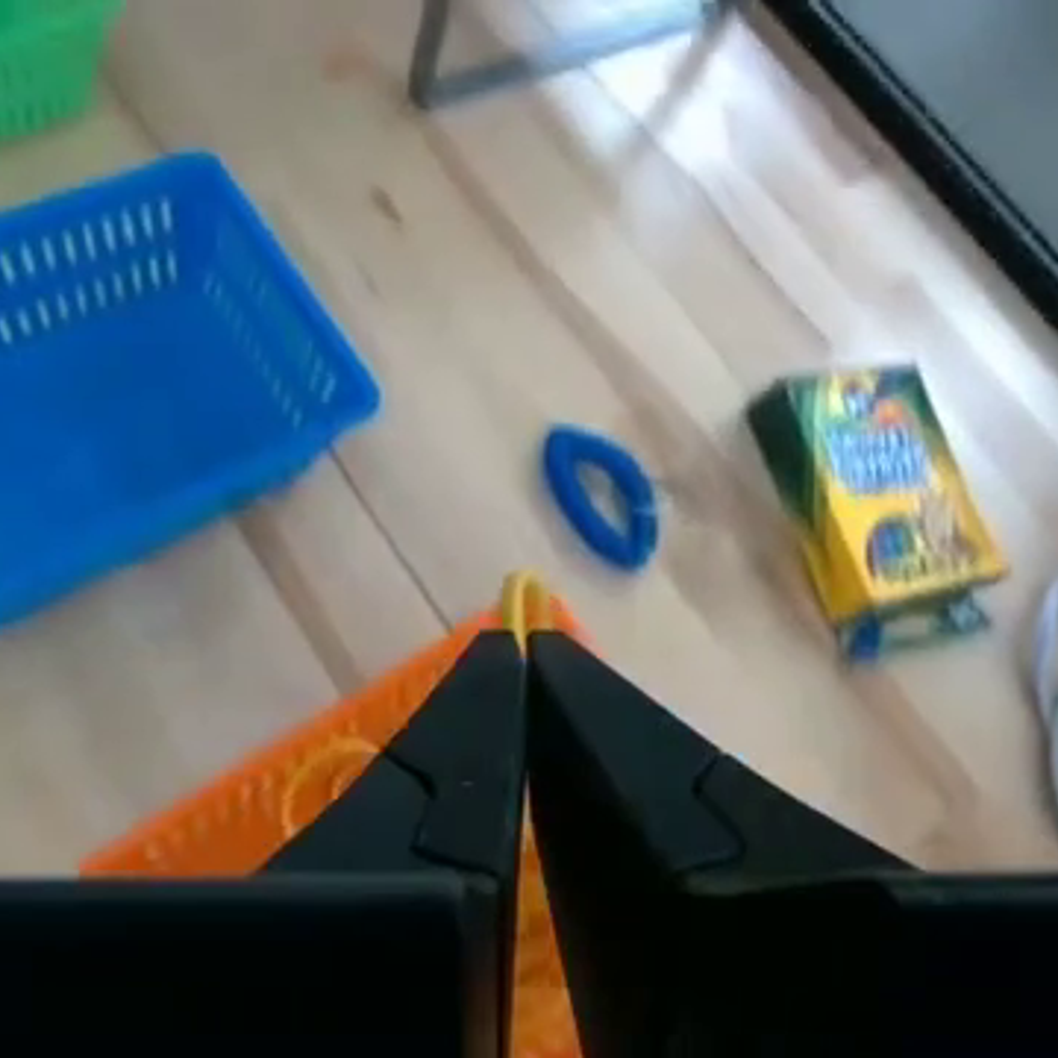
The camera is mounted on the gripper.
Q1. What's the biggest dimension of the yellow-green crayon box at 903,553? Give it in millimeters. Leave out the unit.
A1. 116

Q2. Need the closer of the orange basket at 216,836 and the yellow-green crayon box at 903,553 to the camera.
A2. orange basket

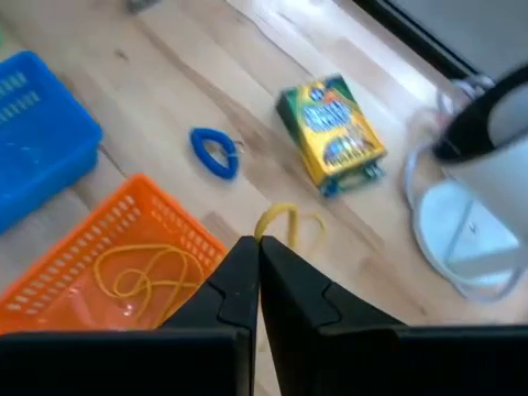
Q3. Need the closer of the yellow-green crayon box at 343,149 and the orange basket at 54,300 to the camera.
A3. orange basket

